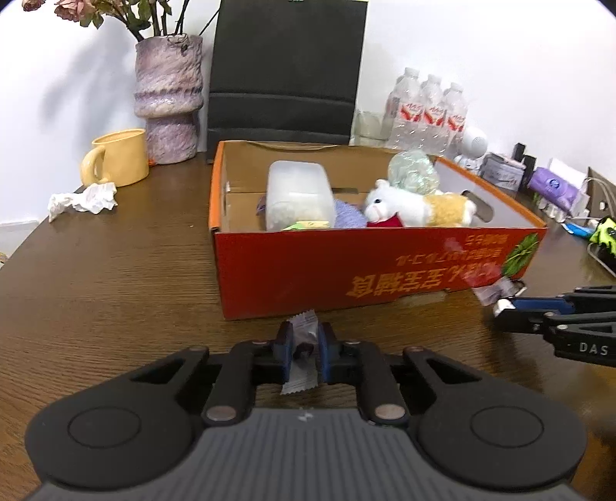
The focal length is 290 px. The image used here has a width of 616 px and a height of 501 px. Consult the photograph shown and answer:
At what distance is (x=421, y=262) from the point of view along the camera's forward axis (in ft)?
0.656

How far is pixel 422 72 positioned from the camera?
1.705 feet

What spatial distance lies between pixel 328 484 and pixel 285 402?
11.6 cm

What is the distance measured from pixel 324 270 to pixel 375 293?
52 millimetres

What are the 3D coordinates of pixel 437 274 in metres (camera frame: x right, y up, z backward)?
(0.105, -0.013, -0.215)

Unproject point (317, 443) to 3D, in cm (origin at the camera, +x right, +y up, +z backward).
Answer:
(0.2, -3.7, -4.9)

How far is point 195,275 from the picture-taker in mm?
228

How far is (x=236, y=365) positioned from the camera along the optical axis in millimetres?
80

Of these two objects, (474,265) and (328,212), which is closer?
(474,265)

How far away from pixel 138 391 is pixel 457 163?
2.486 ft

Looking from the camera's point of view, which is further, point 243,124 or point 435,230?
point 243,124

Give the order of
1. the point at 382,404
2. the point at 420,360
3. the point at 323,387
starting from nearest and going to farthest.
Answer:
the point at 382,404
the point at 420,360
the point at 323,387

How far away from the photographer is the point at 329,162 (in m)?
0.373

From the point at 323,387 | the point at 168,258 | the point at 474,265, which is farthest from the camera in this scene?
the point at 168,258

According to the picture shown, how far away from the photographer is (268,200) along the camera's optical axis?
262 mm

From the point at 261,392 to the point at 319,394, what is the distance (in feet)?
0.108

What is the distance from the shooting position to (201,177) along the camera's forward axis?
16.45 inches

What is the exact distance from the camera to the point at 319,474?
1.61 inches

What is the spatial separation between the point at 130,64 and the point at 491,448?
71.4 cm

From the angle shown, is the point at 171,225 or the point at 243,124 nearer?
the point at 171,225

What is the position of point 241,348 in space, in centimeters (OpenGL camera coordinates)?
(-2.2, -3.1, -9.3)

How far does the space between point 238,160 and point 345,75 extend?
0.254 m

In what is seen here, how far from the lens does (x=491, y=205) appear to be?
1.023 ft
